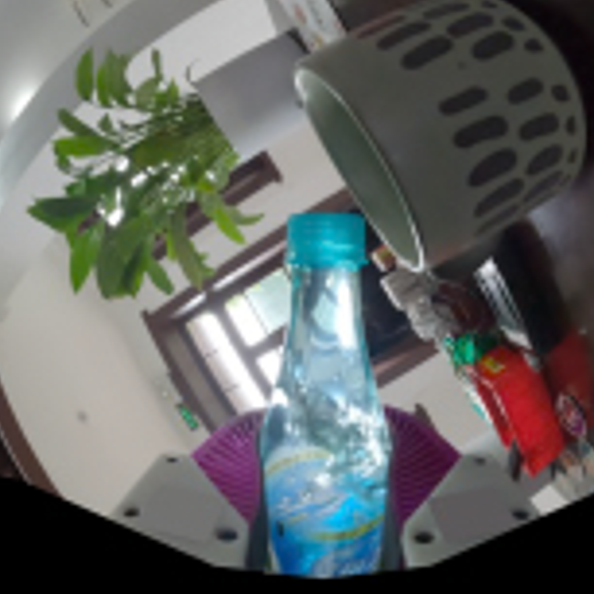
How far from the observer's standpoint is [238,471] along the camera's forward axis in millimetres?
89

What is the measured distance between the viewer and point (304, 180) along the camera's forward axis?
3.498 m

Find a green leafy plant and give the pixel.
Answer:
(145,180)

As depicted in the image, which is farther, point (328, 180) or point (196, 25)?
point (328, 180)

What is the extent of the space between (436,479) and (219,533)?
0.060 meters

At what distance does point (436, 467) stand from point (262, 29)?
3.762 ft

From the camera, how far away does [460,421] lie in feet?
10.519

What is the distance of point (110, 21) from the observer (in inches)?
21.01

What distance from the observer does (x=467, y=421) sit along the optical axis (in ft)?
10.525

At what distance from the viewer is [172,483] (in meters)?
0.077

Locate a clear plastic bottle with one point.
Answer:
[324, 382]

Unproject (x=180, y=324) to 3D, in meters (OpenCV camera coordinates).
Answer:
(-1.402, 0.341, 3.908)

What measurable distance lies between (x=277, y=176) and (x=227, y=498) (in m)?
3.610

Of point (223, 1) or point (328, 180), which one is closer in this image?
point (223, 1)

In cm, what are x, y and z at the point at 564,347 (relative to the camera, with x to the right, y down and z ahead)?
(20.7, 4.5, 20.1)

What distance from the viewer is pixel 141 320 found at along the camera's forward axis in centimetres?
368.0

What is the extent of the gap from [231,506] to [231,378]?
4071mm

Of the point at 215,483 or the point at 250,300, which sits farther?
the point at 250,300

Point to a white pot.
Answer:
(463, 102)

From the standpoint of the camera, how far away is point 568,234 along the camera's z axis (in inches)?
5.22
